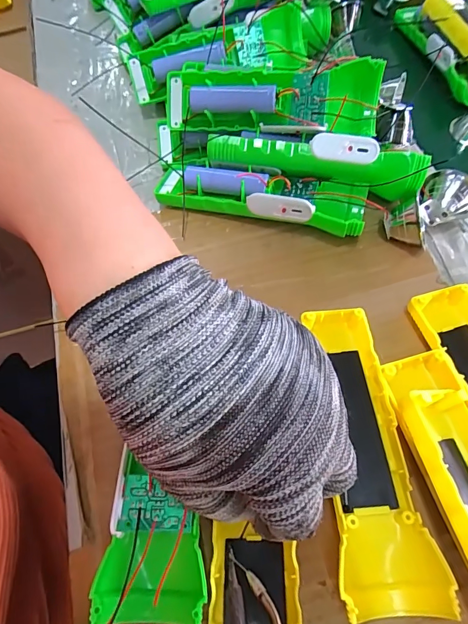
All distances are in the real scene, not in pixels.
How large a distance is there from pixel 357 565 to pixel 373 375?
102 millimetres

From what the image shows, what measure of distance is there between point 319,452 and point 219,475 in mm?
35

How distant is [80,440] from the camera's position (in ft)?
0.771

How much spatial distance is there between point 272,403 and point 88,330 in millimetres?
72

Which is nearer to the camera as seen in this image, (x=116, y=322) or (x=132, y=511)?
(x=116, y=322)

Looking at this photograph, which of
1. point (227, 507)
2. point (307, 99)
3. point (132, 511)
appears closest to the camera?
point (227, 507)

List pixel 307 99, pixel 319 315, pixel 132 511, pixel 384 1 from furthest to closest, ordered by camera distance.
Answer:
1. pixel 384 1
2. pixel 307 99
3. pixel 319 315
4. pixel 132 511

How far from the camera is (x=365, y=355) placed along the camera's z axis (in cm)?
24.3

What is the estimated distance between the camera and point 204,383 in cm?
12.9

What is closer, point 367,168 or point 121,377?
point 121,377

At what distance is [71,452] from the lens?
233mm

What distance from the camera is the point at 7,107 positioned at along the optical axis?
0.655ft

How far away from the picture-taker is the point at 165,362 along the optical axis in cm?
13.1

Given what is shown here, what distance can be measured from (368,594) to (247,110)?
314 mm

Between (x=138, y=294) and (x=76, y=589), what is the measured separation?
0.560 feet

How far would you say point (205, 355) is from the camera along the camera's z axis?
13.4cm

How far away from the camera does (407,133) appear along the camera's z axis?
30.8 cm

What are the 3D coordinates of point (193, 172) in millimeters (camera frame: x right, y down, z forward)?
(-32, -108, 294)

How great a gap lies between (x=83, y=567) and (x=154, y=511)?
0.194 feet

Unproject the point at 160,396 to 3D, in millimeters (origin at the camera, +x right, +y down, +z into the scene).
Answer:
(-25, 29, 129)

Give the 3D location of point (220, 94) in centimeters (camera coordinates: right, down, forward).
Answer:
(-1.0, -16.3, 28.4)

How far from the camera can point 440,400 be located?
22.4 cm

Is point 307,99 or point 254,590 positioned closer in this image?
point 254,590
